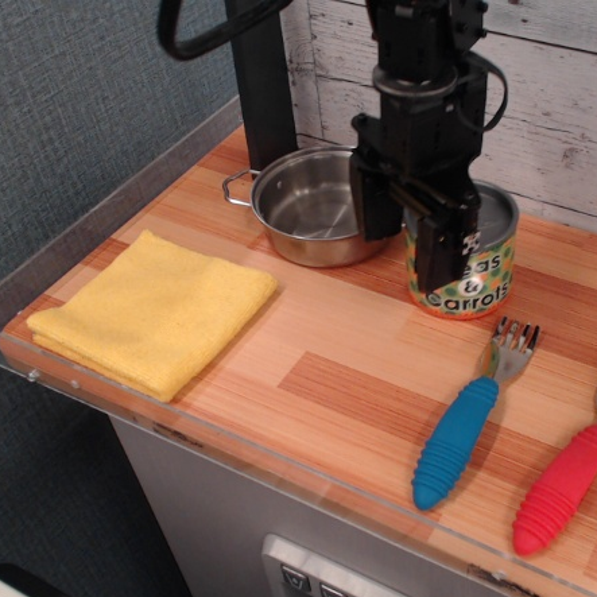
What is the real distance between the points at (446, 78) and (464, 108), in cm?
2.4
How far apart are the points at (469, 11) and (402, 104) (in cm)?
5.1
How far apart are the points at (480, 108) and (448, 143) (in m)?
0.023
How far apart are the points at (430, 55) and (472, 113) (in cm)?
4.6
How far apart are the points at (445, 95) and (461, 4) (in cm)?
4.4
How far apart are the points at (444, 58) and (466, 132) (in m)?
0.044
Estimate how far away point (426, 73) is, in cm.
37.1
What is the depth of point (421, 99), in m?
0.378
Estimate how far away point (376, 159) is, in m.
0.443
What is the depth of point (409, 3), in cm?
35.4
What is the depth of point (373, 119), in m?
0.440
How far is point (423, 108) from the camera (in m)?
0.382
